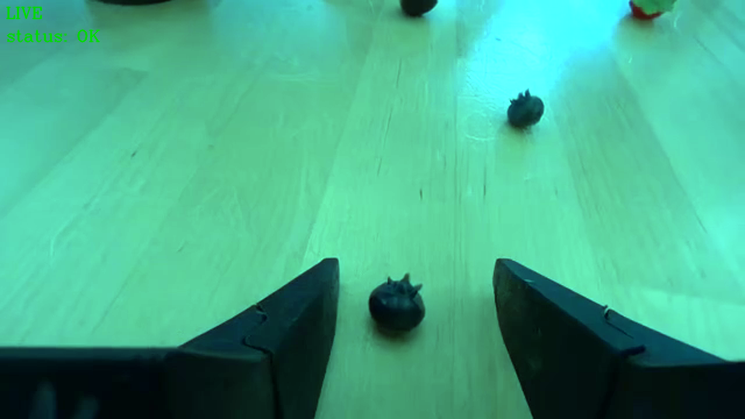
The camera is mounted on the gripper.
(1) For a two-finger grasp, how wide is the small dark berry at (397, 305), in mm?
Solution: about 15 millimeters
